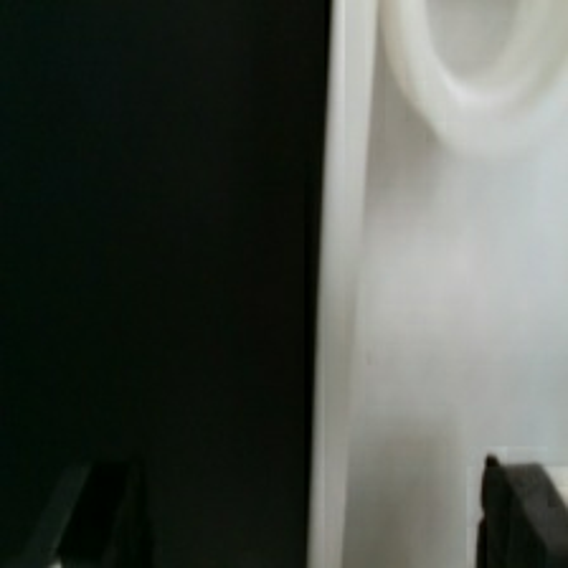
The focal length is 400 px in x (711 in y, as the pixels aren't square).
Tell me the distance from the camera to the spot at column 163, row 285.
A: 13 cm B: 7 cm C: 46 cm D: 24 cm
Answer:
A
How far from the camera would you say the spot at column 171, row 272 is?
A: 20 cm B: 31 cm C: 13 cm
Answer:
C
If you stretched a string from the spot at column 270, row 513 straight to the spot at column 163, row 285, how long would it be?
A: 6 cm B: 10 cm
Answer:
A
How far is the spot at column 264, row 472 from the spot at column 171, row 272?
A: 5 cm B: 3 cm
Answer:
A
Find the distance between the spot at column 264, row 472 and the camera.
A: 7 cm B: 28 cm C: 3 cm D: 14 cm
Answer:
D
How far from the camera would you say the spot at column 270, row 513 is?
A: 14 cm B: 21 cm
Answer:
A
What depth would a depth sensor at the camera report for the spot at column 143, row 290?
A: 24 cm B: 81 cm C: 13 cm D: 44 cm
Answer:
C
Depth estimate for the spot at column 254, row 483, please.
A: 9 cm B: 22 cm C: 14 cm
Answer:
C
